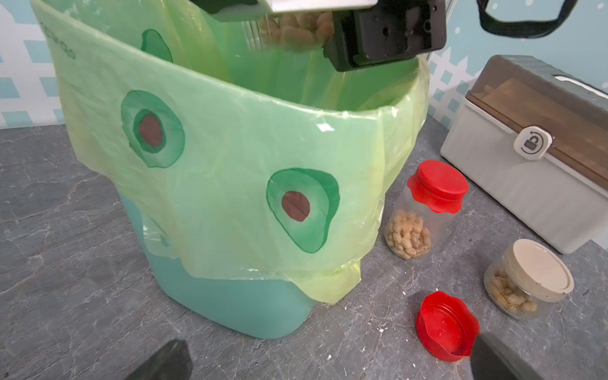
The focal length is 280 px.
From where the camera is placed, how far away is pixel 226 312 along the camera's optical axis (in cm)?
27.3

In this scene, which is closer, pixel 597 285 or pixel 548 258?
pixel 548 258

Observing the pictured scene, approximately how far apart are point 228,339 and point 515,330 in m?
0.367

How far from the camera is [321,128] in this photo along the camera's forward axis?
11.6 cm

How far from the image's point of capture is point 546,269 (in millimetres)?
335

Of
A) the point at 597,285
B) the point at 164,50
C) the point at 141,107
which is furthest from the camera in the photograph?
the point at 597,285

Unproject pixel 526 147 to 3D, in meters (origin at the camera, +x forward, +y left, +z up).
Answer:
(0.466, -0.395, 0.070)

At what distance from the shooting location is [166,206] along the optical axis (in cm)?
16.3

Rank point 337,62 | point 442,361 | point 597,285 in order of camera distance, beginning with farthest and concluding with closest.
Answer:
point 597,285
point 442,361
point 337,62

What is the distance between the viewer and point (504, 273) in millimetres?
361

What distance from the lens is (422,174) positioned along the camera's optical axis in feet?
1.103

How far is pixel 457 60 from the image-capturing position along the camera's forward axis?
750mm

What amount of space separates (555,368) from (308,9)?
1.525 feet

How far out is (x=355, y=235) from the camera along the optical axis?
0.159 m

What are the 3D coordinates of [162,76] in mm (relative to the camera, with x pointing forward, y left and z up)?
(120, 57, 43)

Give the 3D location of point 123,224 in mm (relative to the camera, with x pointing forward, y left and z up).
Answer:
(375, 225, -41)

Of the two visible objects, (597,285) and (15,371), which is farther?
(597,285)

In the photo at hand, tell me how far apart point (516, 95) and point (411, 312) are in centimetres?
42.2

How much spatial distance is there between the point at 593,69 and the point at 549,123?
211mm

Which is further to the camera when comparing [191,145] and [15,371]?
[15,371]

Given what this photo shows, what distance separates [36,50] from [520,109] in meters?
0.785

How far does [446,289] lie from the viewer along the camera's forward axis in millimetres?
379

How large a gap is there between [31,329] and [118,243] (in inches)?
4.01
